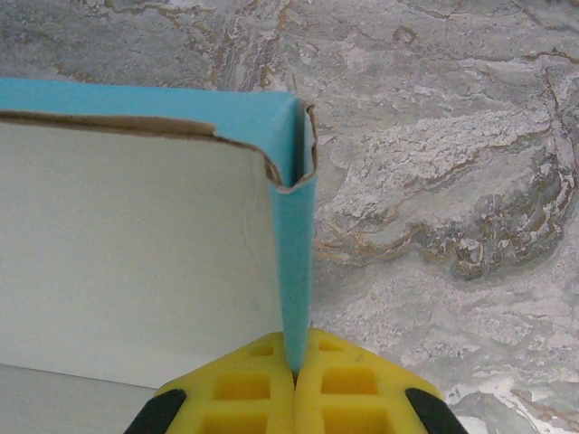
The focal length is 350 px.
[request] The point at <2, 300>: more than 30 cm from the lens or not? Write 1 for yes and 0 for no.
[reply] 0
[request] Say which is nearer to the lens: the point at <185, 353> or the point at <57, 62>.
[reply] point at <185, 353>
[request] Camera-to-point at <447, 224> range in cm? Just the number.
[reply] 20.6
[request] Less than 12 cm from the camera: is that where the point at <490, 168> is? Write 1 for yes and 0 for no.
[reply] 0
[request] What's the distance from my viewpoint to the point at <536, 311> in cm? Just the number.
[reply] 20.8
[request] how far is it the point at <57, 62> to the point at <536, 311>
Report lengths in cm. Just the number.
[reply] 30.5
[request] In this picture, how far from the camera is the point at <361, 205> in cm? Just the number.
[reply] 20.1
